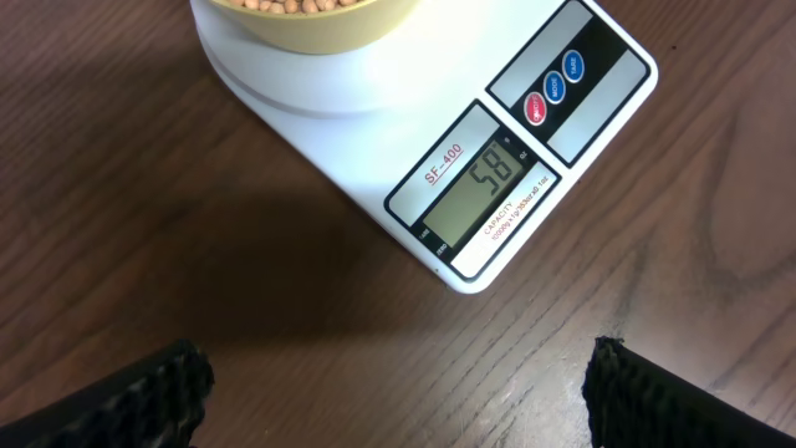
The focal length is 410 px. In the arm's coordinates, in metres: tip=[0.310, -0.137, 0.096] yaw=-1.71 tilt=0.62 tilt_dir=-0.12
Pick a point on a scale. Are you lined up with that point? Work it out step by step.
Scale: pixel (454, 120)
Going straight down, the gripper lands at: (402, 329)
Offset right in the picture ≈ 0.024 m
Offset up in the picture ≈ 0.096 m
Picture right, in the arm's axes = (cos(yaw), sin(yaw)) = (cos(-1.71), sin(-1.71)) = (-0.139, -0.990)
Picture up, in the arm's axes = (-sin(yaw), cos(yaw)) = (0.990, -0.139)
Move = offset right × picture right + offset up × picture up = 0.024 × (-0.139, -0.990) + 0.096 × (0.990, -0.139) = (0.092, -0.037) m
Goal = tip + move = (0.310, -0.137) + (0.092, -0.037) = (0.402, -0.174) m
Length of the move = √(0.092² + (-0.037)²) = 0.099 m
Lined up (within 0.02 m)? 0.099 ≥ 0.02, so no
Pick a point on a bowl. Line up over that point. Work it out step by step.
Bowl: pixel (338, 30)
Going straight down, the gripper lands at: (402, 329)
Offset right in the picture ≈ -0.022 m
Offset up in the picture ≈ 0.110 m
Picture right, in the arm's axes = (cos(yaw), sin(yaw)) = (cos(-1.71), sin(-1.71)) = (-0.139, -0.990)
Picture up, in the arm's axes = (-sin(yaw), cos(yaw)) = (0.990, -0.139)
Move = offset right × picture right + offset up × picture up = -0.022 × (-0.139, -0.990) + 0.110 × (0.990, -0.139) = (0.112, 0.006) m
Goal = tip + move = (0.310, -0.137) + (0.112, 0.006) = (0.422, -0.131) m
Length of the move = √(0.112² + 0.006²) = 0.112 m
Lined up to begin with (within 0.02 m)? 0.112 ≥ 0.02, so no
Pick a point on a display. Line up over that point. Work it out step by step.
Display: pixel (495, 168)
Going straight down, the gripper lands at: (402, 329)
Offset right in the picture ≈ 0.043 m
Offset up in the picture ≈ 0.075 m
Picture right, in the arm's axes = (cos(yaw), sin(yaw)) = (cos(-1.71), sin(-1.71)) = (-0.139, -0.990)
Picture up, in the arm's axes = (-sin(yaw), cos(yaw)) = (0.990, -0.139)
Move = offset right × picture right + offset up × picture up = 0.043 × (-0.139, -0.990) + 0.075 × (0.990, -0.139) = (0.068, -0.053) m
Goal = tip + move = (0.310, -0.137) + (0.068, -0.053) = (0.378, -0.190) m
Length of the move = √(0.068² + (-0.053)²) = 0.086 m
Lined up to begin with (within 0.02 m)? 0.086 ≥ 0.02, so no
